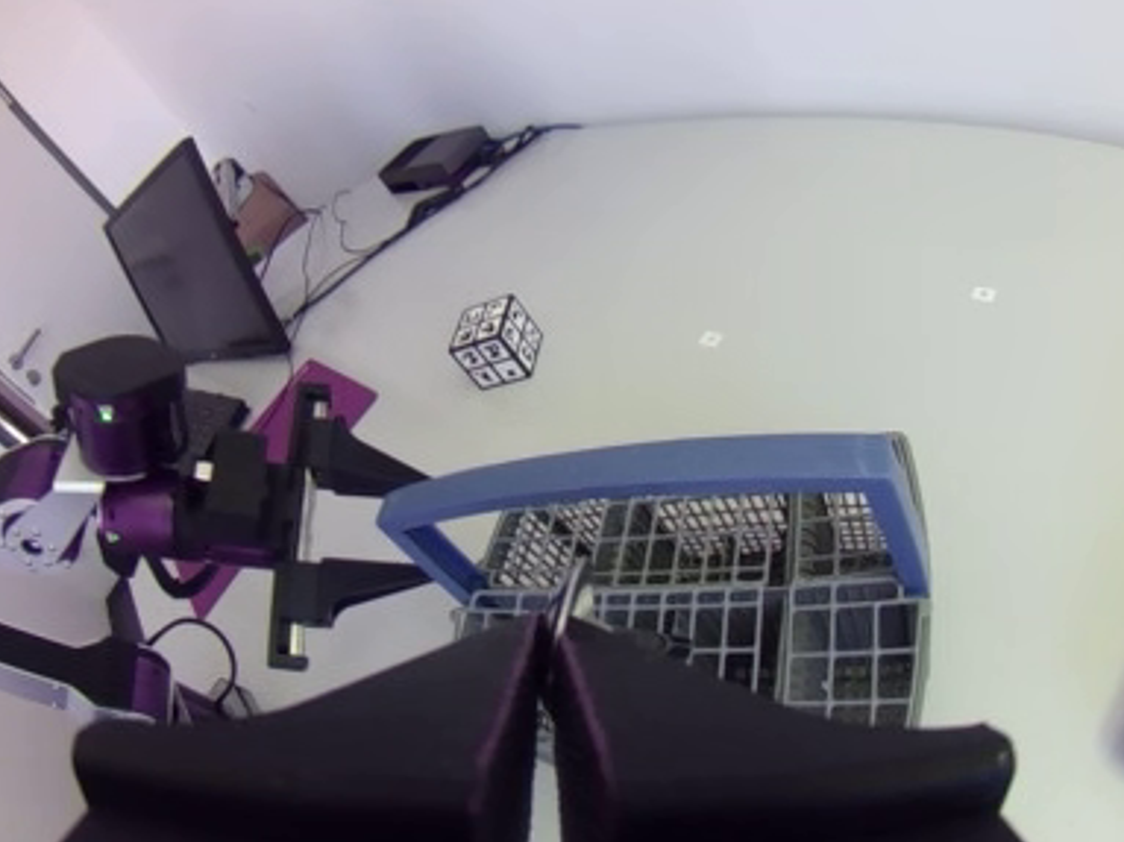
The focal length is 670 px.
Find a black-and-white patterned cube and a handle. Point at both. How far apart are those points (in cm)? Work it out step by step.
Black-and-white patterned cube: at (500, 335), depth ≈ 60.7 cm
Handle: at (741, 462), depth ≈ 19.7 cm
Difference in the image plane ≈ 15.4 cm
Depth difference = 60.7 - 19.7 = 41.0 cm
Total distance = sqrt(difference in the image plane^2 + depth difference^2) = sqrt(15.4^2 + 41.0^2) = 43.8 cm
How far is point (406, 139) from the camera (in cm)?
134.2
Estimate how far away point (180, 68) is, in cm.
170.5
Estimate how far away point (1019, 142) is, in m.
0.491
